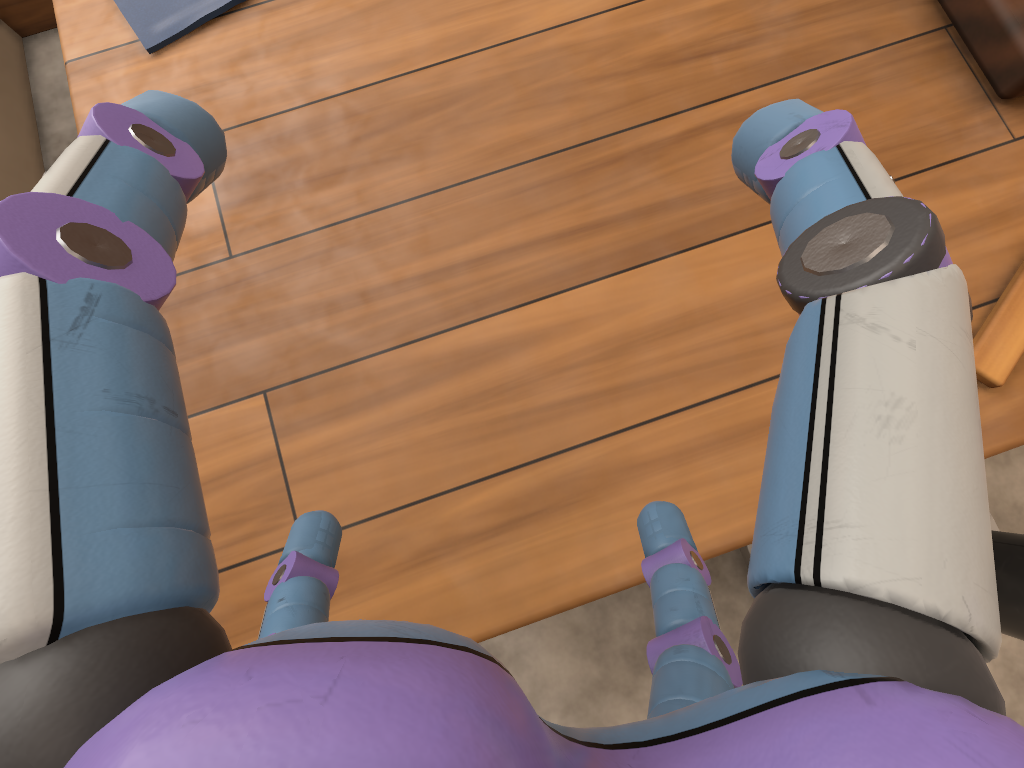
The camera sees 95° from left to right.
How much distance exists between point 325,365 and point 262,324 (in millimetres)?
59

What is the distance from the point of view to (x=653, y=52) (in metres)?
0.38

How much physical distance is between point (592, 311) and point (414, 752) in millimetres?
333

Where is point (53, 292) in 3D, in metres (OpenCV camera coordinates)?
(-0.060, -0.012, 0.061)

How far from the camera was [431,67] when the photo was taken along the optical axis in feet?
1.26

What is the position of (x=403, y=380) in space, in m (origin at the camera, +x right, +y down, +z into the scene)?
(-0.078, -0.003, 0.338)

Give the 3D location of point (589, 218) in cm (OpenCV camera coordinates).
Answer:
(5.9, -12.6, 35.8)

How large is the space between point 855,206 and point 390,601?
32.0 centimetres

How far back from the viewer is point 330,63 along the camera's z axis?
388 mm

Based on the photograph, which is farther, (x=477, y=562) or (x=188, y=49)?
(x=188, y=49)

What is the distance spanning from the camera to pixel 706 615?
0.16m

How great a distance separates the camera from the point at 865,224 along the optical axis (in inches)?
2.93

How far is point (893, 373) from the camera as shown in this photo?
59mm

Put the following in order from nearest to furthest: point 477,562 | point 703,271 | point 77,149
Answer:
point 77,149, point 477,562, point 703,271

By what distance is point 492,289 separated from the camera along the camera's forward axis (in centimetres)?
34.9

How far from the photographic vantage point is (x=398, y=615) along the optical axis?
0.31 m

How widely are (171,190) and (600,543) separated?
0.29m

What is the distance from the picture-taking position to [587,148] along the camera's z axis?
14.51 inches

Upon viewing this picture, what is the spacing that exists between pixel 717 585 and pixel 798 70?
0.95m

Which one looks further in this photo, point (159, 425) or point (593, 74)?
point (593, 74)

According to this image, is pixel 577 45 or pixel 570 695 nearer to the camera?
pixel 577 45

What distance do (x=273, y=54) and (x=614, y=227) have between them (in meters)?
0.32

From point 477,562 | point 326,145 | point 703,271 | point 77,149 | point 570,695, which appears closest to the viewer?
point 77,149
